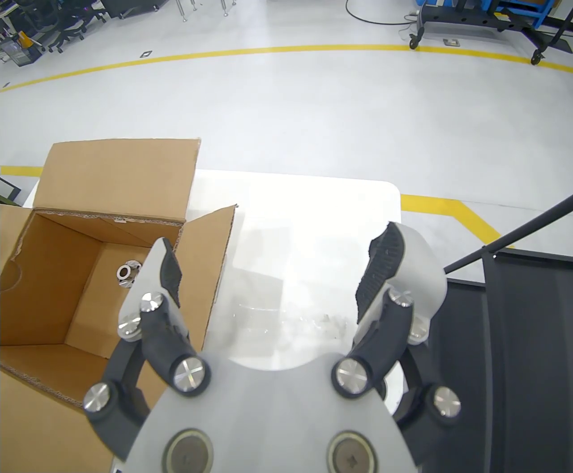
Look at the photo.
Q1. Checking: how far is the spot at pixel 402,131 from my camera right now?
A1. 1.21 m

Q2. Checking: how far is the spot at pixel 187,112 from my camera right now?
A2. 1.58 m

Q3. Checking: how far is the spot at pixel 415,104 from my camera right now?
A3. 1.28 m

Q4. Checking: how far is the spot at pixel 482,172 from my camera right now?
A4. 1.03 m

